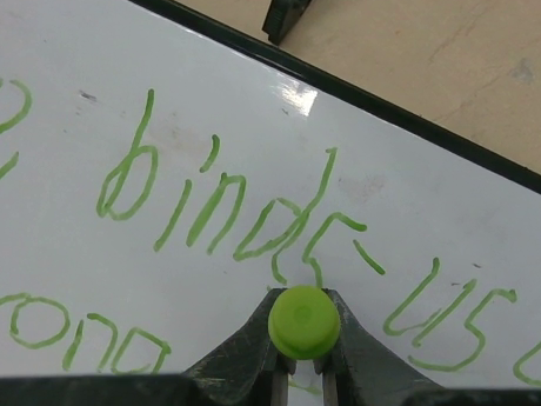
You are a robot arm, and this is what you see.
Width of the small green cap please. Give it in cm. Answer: 1.6 centimeters.
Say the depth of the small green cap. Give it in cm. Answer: 10.1 centimeters.
